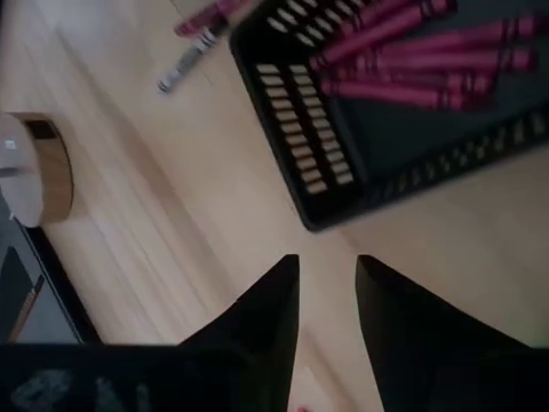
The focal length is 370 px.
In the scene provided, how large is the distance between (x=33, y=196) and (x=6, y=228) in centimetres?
339.1

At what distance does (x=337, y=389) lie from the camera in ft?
0.845

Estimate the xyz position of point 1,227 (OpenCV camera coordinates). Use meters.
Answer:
(-2.311, 0.181, 3.265)

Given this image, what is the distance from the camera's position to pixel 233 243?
0.975 ft

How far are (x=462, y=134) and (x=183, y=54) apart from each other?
216 mm

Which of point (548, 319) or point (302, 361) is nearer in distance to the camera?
point (548, 319)

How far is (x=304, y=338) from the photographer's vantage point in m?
0.269

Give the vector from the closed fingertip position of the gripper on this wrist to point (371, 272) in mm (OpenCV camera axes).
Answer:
(7, -3, -18)

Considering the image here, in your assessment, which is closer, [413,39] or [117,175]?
[413,39]

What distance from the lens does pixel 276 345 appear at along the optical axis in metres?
0.060

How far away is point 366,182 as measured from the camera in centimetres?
21.1

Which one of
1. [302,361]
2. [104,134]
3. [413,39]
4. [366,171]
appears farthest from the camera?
[104,134]

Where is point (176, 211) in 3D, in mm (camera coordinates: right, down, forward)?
(-86, 5, 335)

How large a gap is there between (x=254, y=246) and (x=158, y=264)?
0.133 meters

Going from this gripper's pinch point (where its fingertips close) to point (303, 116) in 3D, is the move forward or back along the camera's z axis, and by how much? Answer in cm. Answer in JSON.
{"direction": "forward", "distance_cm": 9.5}

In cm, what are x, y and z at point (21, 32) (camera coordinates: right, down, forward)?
(-30.0, -20.6, 45.7)

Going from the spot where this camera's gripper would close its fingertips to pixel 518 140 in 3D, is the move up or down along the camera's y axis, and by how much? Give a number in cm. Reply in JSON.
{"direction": "up", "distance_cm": 4.3}

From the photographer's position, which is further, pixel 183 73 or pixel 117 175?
pixel 117 175

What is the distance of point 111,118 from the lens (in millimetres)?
372

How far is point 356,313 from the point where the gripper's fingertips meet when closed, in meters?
0.143

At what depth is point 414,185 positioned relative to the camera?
147mm

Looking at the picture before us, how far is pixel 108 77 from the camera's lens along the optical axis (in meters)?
0.363

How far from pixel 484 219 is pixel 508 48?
8.0 cm

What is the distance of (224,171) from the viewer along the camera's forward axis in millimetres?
289

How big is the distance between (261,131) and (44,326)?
3557 millimetres

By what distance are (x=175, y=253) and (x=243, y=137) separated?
0.139m

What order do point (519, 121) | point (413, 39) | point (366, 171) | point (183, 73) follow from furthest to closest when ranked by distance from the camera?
1. point (183, 73)
2. point (366, 171)
3. point (413, 39)
4. point (519, 121)
